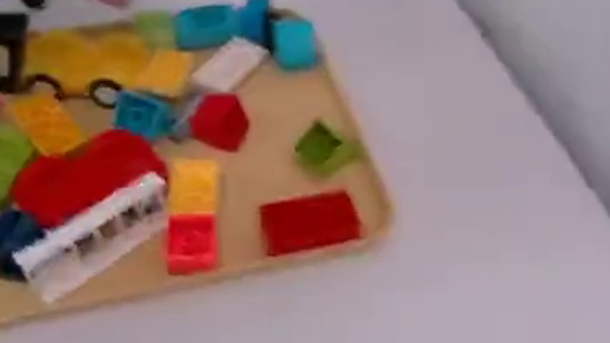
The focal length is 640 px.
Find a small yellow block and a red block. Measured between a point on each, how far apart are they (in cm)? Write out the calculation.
Small yellow block: at (38, 114), depth ≈ 45.7 cm
Red block: at (322, 219), depth ≈ 42.6 cm
Difference across the image ≈ 21.9 cm
Depth difference = 45.7 - 42.6 = 3.1 cm
Total distance = sqrt(difference across the image^2 + depth difference^2) = sqrt(21.9^2 + 3.1^2) = 22.1 cm
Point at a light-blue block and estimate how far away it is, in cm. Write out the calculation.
Position in the image: (296, 52)
Edge pixels: (296, 20), (296, 70)
Apparent size = 70 - 20 = 50 px
Real size ≈ 4.3 cm
Distance from the camera = focal length * real size / apparent size = 640 * 4.3 / 50 = 55.0 cm
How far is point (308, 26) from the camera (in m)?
0.544
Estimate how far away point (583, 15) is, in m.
0.517
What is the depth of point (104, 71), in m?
0.499
